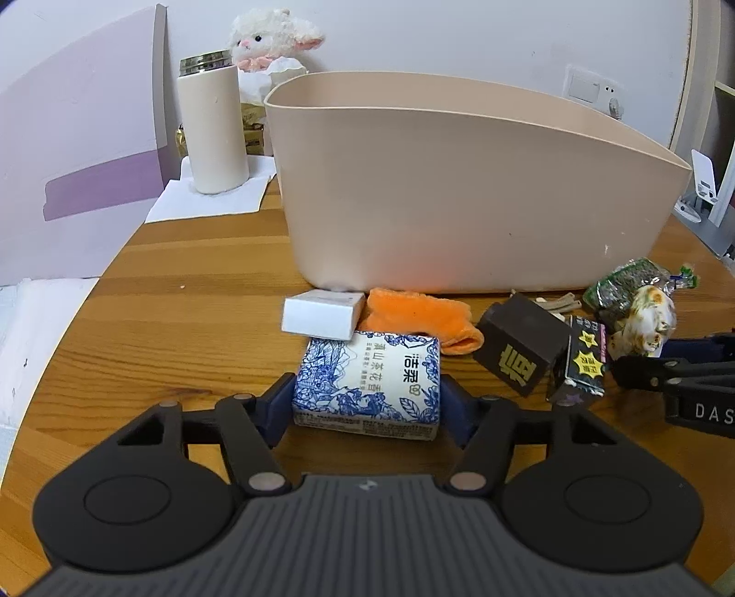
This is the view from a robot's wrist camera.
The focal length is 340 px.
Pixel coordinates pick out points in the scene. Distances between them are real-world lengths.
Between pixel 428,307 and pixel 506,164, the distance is 8 centimetres.
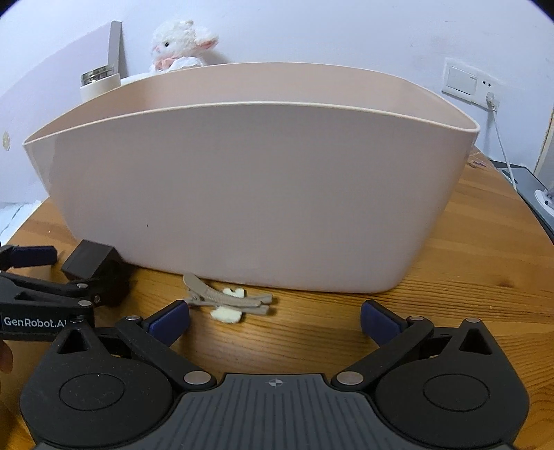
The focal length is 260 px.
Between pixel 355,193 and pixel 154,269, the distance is 14 centimetres.
